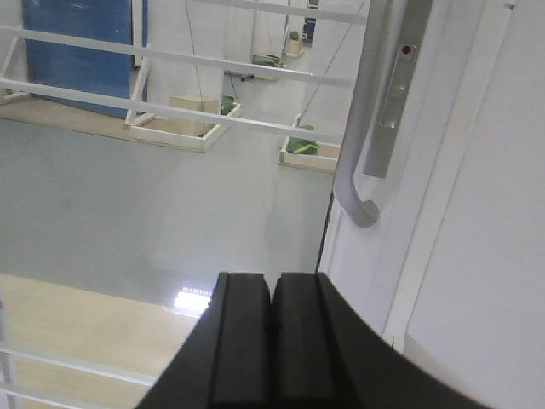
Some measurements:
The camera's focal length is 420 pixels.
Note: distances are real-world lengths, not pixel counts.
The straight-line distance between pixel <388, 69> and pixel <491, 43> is 10.0 cm.
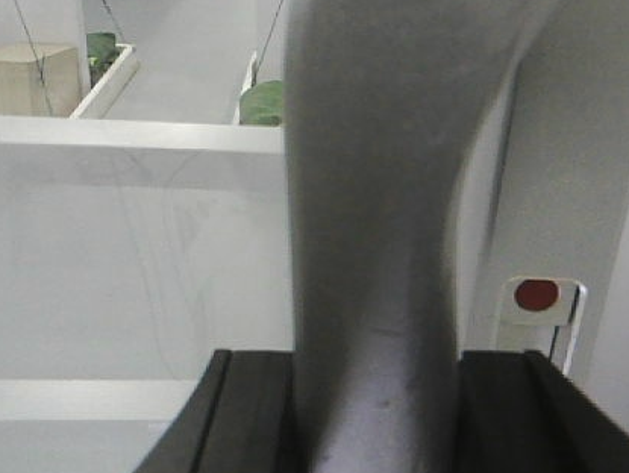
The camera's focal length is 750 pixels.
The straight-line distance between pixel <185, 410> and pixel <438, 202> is 4.4 cm.
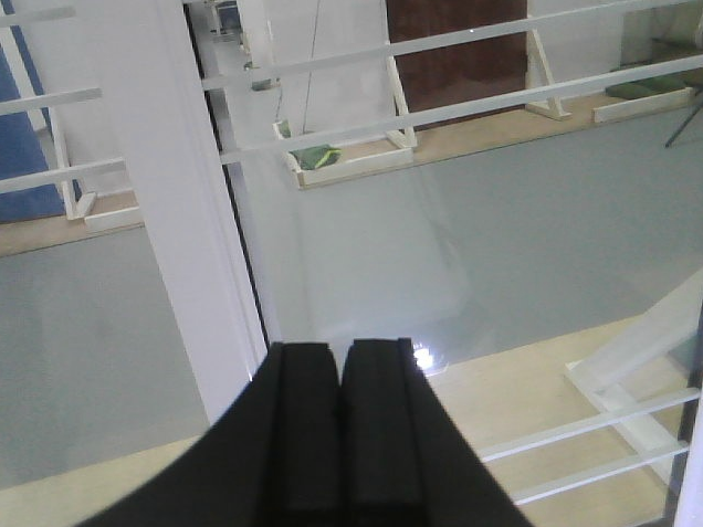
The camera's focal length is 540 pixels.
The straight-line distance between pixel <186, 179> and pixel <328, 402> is 39.5 cm.
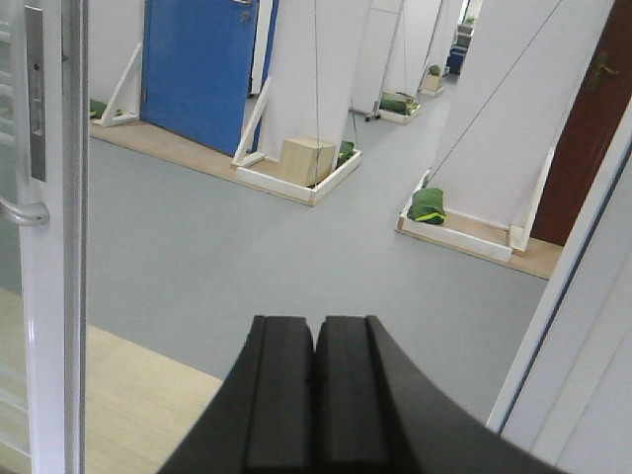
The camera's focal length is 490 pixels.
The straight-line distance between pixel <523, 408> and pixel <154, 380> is 116.0 cm.
